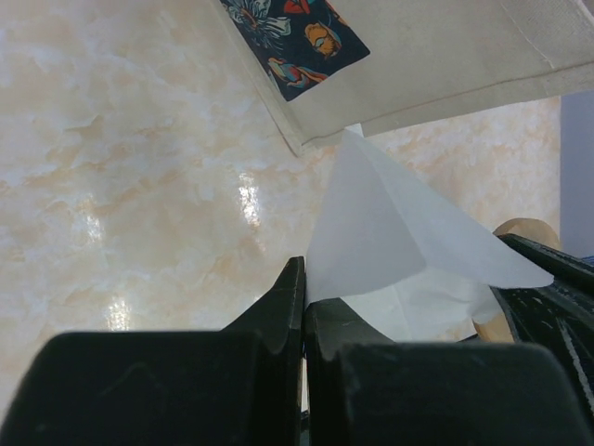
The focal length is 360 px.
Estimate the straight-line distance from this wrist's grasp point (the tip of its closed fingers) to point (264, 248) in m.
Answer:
0.204

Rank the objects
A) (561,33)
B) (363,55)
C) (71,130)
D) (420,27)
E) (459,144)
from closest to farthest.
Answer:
(561,33) < (420,27) < (363,55) < (71,130) < (459,144)

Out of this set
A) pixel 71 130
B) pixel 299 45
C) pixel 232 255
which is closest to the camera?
pixel 299 45

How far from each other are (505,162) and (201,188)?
42.2 cm

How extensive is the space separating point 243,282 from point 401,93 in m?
0.215

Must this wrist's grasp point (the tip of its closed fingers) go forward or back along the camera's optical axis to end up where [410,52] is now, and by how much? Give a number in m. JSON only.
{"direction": "forward", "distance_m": 0.041}

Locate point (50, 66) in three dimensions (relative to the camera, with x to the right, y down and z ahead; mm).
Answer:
(-181, -113, 259)

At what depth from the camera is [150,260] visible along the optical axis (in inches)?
11.93

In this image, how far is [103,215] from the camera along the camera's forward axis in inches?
11.16

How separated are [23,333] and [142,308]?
0.082m

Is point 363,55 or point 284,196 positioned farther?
point 284,196

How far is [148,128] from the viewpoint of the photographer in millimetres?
293

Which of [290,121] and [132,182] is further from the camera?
[290,121]

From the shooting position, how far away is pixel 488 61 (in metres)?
0.168

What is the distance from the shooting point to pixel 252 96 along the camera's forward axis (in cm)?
33.0

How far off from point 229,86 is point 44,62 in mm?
136

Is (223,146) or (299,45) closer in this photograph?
(299,45)

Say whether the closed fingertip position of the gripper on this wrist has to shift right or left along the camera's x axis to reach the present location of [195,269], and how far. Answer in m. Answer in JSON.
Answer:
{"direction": "left", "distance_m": 0.095}

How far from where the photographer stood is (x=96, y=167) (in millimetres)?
278

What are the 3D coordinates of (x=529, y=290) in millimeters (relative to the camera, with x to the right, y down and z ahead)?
(90, 26, 142)

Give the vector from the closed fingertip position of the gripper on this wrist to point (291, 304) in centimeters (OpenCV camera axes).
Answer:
(-0.4, 0.2, -5.3)

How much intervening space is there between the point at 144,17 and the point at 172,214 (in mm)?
157

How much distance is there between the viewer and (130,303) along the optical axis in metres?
0.299

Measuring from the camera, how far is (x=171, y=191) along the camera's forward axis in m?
0.305

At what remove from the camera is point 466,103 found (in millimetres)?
197

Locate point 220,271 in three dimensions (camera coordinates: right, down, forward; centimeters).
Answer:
(-7.4, 4.4, 33.2)

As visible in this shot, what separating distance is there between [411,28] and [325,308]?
0.502ft
